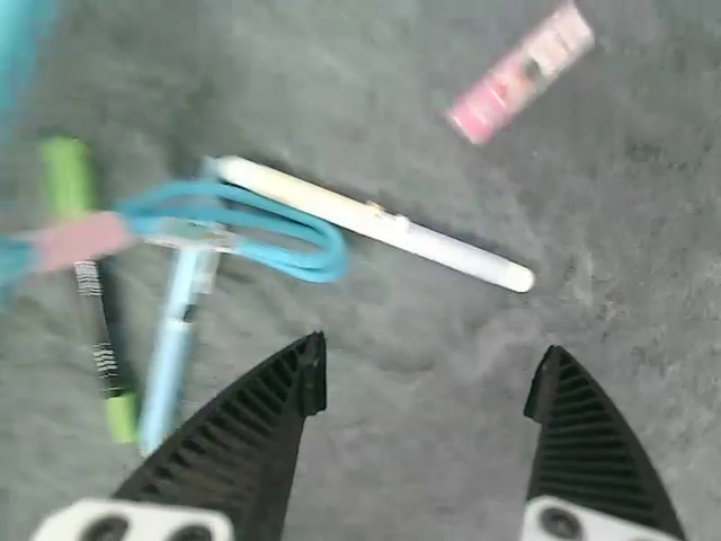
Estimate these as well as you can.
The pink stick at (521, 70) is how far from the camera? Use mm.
About 206 millimetres from the camera.
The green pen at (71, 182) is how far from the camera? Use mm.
About 208 millimetres from the camera.
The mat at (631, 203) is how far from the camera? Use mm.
About 226 millimetres from the camera.
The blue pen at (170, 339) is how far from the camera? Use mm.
About 231 millimetres from the camera.
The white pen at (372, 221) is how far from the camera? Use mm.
About 221 millimetres from the camera.
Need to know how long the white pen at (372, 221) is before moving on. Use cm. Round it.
Roughly 15 centimetres.
